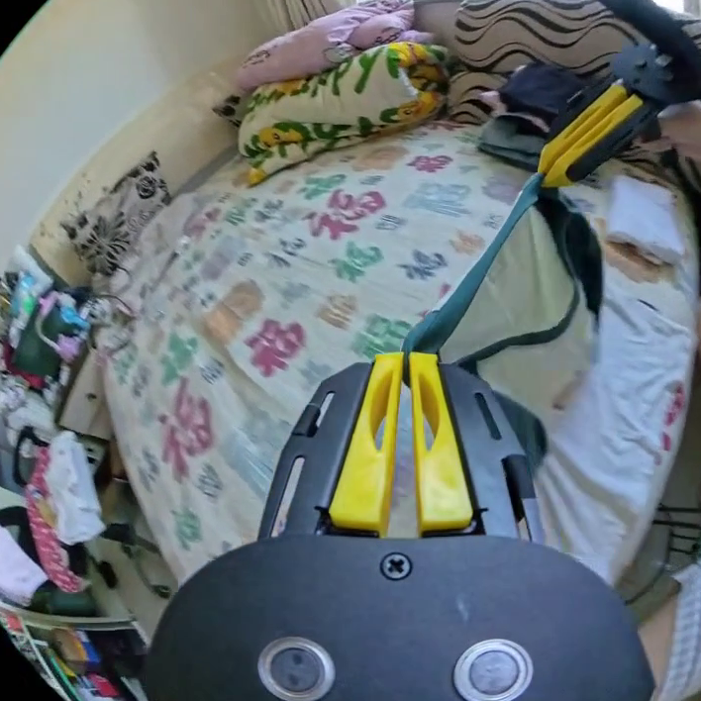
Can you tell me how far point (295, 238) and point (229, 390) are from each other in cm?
51.8

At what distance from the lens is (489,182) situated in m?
0.710

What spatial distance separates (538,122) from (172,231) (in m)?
1.721

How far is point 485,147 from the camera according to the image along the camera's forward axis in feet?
2.559

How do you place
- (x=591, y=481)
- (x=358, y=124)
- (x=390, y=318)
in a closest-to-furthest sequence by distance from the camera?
(x=591, y=481) → (x=390, y=318) → (x=358, y=124)

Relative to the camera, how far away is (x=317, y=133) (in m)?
1.130

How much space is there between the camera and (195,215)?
135.9 cm

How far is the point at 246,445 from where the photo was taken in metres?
0.615

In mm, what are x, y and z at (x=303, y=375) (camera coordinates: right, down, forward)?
(-108, 57, 635)

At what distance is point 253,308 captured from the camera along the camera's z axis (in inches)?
31.55

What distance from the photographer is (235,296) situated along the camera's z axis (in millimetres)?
866

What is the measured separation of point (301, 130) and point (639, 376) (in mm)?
1612

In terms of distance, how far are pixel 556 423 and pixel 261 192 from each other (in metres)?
1.414

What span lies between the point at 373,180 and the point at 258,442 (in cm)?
91.0

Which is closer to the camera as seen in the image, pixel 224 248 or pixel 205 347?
pixel 205 347

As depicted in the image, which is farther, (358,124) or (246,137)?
(246,137)

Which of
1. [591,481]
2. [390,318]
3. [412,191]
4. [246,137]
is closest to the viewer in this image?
[591,481]

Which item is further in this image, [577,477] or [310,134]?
[310,134]

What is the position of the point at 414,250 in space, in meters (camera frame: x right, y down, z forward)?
(0.158, -0.258, 0.672)

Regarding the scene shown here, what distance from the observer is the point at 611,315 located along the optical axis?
1.351ft

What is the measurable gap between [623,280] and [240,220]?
1.379m

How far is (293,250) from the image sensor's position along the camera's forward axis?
0.852 metres

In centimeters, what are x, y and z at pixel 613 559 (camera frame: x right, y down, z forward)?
(42.8, 37.6, 24.7)
